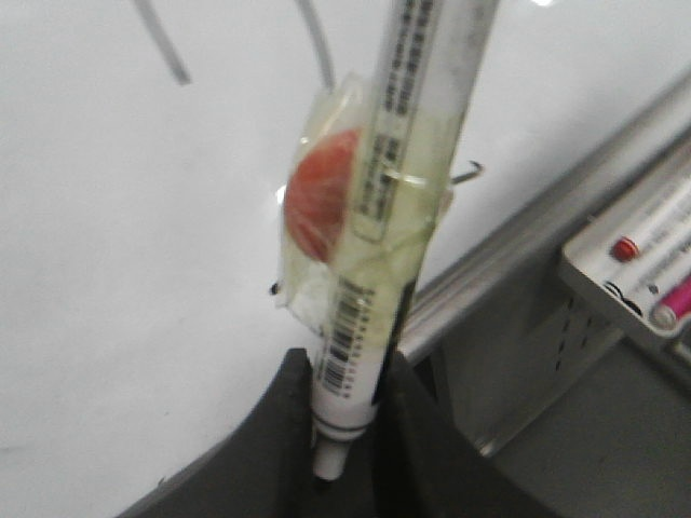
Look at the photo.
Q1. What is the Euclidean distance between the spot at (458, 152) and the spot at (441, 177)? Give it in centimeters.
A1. 12.5

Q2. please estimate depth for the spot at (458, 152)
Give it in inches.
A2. 8.1

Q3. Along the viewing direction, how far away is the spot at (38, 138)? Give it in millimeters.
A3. 163

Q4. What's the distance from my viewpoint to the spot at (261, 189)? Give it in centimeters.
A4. 18.4

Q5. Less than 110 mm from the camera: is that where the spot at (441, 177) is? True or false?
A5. true

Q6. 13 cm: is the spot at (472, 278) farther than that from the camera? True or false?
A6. true

